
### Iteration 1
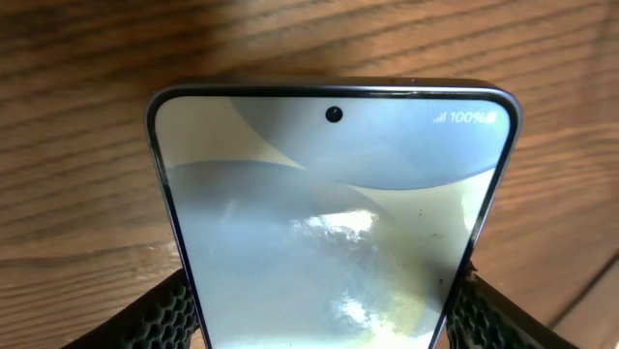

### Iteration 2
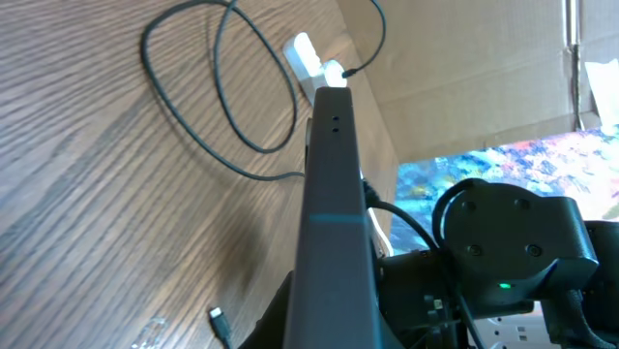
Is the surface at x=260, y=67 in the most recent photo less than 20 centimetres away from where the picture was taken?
no
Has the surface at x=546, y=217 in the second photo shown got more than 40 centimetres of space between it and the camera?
no
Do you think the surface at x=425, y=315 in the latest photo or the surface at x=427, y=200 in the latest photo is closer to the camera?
the surface at x=425, y=315 in the latest photo
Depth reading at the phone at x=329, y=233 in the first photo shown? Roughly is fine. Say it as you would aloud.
eight centimetres
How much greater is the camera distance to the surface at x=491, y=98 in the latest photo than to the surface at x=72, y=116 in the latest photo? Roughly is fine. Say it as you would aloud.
fifty-six centimetres
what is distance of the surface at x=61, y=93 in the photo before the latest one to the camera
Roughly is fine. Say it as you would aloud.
ten centimetres
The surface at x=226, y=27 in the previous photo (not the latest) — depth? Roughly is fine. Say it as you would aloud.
eleven centimetres
